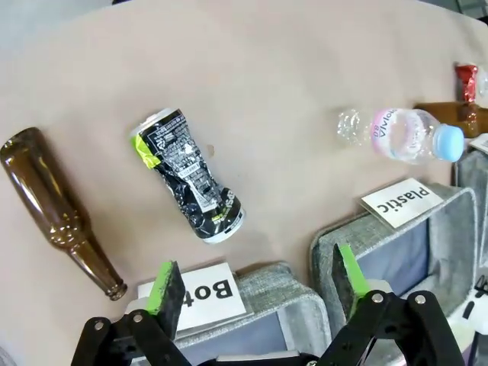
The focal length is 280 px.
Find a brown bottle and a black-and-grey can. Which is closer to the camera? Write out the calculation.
Brown bottle: pixel (48, 197), depth ≈ 20.9 cm
Black-and-grey can: pixel (163, 142), depth ≈ 23.1 cm
Comparison: 20.9 < 23.1
Closer: brown bottle
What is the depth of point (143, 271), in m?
0.294
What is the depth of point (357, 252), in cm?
29.0
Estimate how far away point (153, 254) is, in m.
0.295
